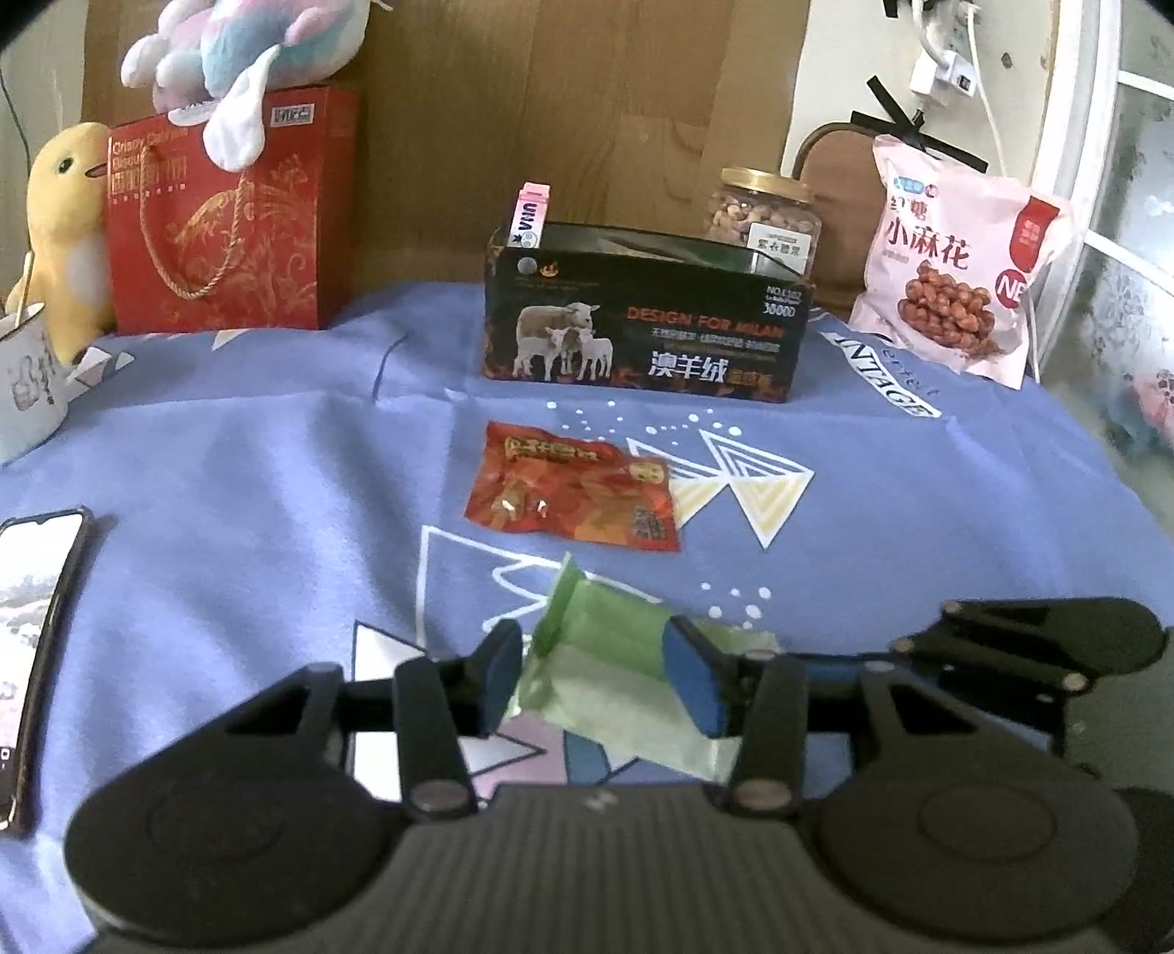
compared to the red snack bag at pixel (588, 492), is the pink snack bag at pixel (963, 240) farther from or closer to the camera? farther
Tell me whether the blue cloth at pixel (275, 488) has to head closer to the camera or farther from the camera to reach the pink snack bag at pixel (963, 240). farther
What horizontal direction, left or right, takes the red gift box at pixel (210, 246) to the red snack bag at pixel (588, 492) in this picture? right
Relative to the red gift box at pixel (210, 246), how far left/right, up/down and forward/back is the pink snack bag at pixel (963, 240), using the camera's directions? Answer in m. right by 0.662 m; up by 0.073 m; forward by 0.115 m
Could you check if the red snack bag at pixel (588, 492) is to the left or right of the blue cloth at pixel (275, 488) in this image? right
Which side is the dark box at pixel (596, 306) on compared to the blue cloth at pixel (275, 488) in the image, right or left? right
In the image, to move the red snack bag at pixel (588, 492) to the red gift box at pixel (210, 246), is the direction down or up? up
